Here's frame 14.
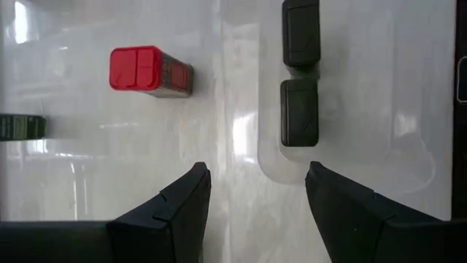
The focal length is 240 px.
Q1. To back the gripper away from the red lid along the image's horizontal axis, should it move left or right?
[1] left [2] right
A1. 2

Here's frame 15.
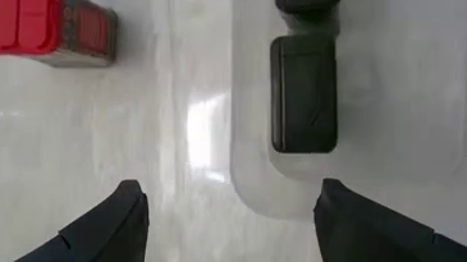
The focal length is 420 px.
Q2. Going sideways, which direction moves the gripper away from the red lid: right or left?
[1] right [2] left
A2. 1

